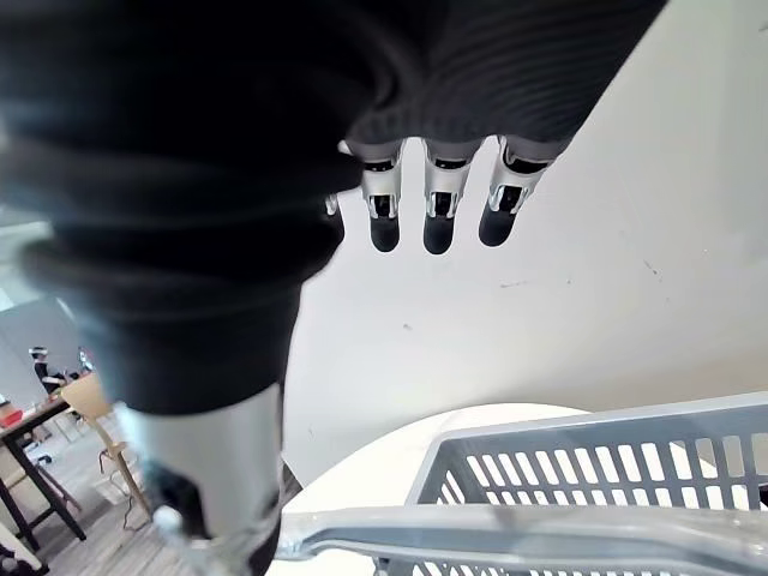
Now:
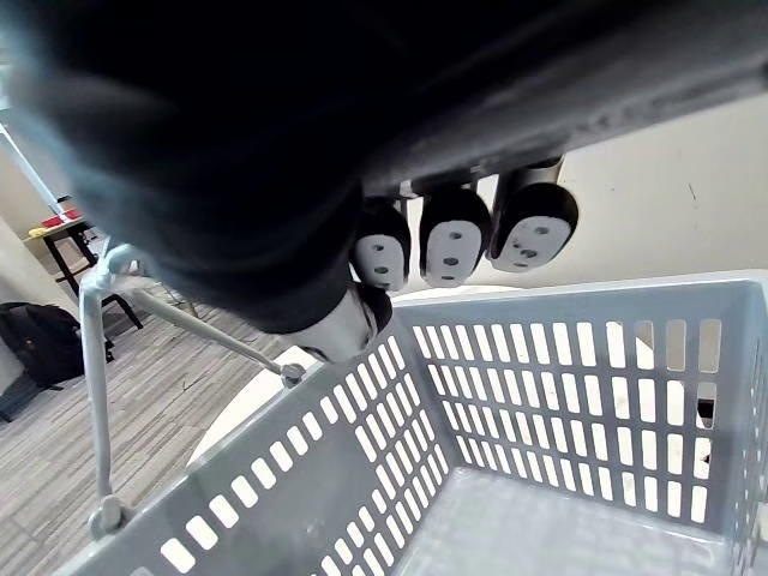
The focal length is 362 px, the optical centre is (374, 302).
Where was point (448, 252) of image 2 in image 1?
moved
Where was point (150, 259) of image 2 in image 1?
moved
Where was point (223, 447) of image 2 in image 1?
out of view
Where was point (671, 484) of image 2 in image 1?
out of view
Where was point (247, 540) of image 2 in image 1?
out of view
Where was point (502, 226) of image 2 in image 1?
on the gripper
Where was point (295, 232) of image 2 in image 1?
on the gripper
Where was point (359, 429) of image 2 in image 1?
out of view
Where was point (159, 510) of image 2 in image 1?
out of view
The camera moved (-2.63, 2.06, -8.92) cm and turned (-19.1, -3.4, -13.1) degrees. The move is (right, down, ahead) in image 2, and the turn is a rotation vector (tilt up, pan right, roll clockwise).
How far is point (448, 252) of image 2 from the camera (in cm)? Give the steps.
Match in image 1: it moved, so can't triangulate
Estimated depth ≈ 9.5 cm
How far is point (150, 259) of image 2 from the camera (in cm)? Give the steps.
Match in image 1: it moved, so can't triangulate
Estimated depth ≈ 6.5 cm
